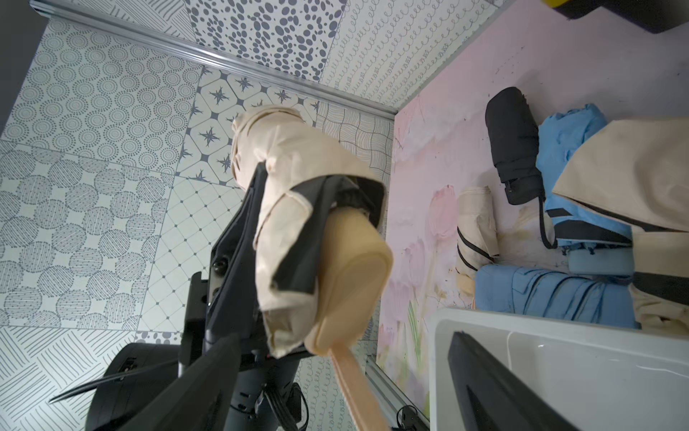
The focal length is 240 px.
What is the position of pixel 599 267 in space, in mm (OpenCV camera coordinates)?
(257, 53, 240)

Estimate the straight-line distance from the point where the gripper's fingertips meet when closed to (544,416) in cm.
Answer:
6.1

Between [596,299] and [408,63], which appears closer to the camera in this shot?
[596,299]

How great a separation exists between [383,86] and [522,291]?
624 mm

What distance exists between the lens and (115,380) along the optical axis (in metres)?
0.155

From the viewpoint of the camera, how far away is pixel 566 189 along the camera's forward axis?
0.204 metres

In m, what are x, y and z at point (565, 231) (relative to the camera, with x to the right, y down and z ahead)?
(0.242, 0.021, 0.260)

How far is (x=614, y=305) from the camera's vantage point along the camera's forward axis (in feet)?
0.740

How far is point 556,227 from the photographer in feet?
0.887

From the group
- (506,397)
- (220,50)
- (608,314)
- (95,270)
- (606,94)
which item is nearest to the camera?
(506,397)

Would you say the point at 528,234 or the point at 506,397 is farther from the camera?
the point at 528,234

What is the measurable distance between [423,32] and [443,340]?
0.581 metres

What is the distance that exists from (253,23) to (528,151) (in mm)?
626

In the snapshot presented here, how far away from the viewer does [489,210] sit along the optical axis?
0.369 m

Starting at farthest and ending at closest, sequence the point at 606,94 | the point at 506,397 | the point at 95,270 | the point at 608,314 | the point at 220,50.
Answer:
the point at 220,50 → the point at 95,270 → the point at 606,94 → the point at 608,314 → the point at 506,397

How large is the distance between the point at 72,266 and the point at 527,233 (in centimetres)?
88.4

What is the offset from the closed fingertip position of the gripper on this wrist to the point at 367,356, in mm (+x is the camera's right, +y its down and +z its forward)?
(79, 354, 624)

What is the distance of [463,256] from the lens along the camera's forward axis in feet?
1.276

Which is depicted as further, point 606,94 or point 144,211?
point 144,211

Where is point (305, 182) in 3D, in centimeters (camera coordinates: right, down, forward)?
(-1.4, -1.0, 9.6)

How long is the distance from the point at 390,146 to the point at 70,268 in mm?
897

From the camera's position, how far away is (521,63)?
0.387m

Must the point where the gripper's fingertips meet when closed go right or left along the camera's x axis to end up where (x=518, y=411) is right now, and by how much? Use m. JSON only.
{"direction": "right", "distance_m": 0.044}

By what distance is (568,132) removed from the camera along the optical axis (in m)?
0.261

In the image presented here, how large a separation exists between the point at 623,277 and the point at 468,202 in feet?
0.595

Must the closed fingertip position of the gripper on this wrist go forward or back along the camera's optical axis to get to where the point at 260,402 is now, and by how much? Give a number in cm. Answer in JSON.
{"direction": "forward", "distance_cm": 6.3}

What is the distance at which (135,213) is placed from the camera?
1.916 ft
